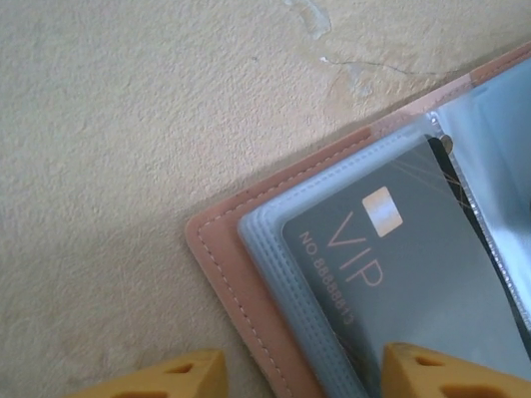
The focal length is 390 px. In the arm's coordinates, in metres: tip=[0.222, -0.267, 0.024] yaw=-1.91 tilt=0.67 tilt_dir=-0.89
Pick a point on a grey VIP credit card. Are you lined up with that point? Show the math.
Grey VIP credit card: at (391, 252)
Spot straight below the gripper: (300, 361)
Offset right in the picture ~ 0.022 m
Offset up in the picture ~ 0.027 m
Picture right, in the arm's axes = (cos(yaw), sin(yaw)) = (cos(-1.91), sin(-1.91)) = (-0.333, -0.943)
Picture up, in the arm's axes = (-sin(yaw), cos(yaw)) = (0.943, -0.333)
Move = offset right * picture right + offset up * picture up = 0.022 * (-0.333, -0.943) + 0.027 * (0.943, -0.333) = (0.018, -0.030) m
Target = tip + move = (0.222, -0.267) + (0.018, -0.030) = (0.240, -0.297) m
Length of the move = sqrt(0.018**2 + (-0.030)**2) = 0.035 m
Lined up (within 0.02 m)? 0.035 >= 0.02, so no
